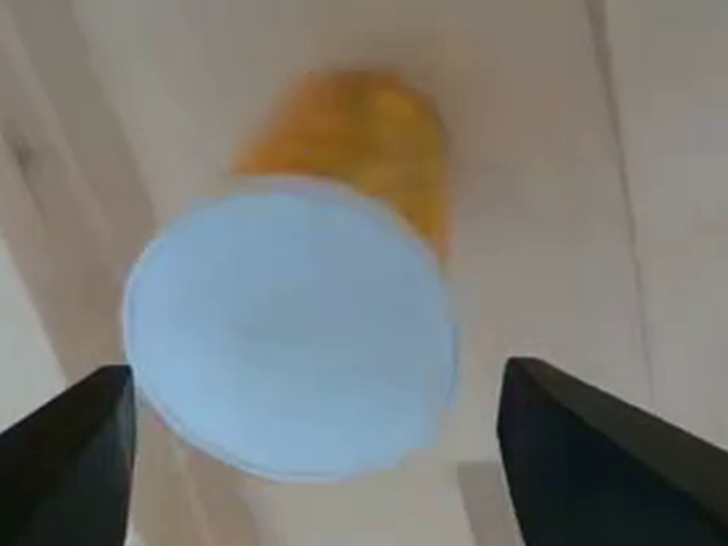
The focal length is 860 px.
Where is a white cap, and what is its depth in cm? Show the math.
Pixel: (290, 324)
Edge pixels: (124, 329), (455, 329)
Size in pixels = 455 - 124 = 331 px
True size ≈ 4.4 cm
Distance = focal length × true size / size in pixels = 860 × 4.4 / 331 = 11.4 cm
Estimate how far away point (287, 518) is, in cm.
21.8
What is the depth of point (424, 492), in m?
0.203
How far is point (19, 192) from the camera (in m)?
0.192
